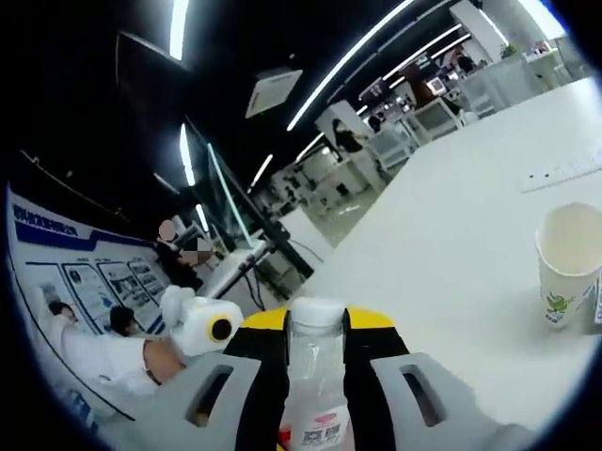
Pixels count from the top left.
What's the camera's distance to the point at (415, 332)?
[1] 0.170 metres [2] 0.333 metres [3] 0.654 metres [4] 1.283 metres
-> 1
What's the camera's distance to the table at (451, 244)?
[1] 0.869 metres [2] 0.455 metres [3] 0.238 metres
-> 3
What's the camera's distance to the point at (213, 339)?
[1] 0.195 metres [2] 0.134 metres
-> 2
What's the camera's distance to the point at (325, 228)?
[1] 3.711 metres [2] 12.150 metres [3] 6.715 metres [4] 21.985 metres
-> 1
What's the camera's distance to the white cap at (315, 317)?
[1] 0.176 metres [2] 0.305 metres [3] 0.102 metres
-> 3
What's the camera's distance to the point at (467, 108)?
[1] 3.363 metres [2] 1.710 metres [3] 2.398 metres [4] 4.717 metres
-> 2
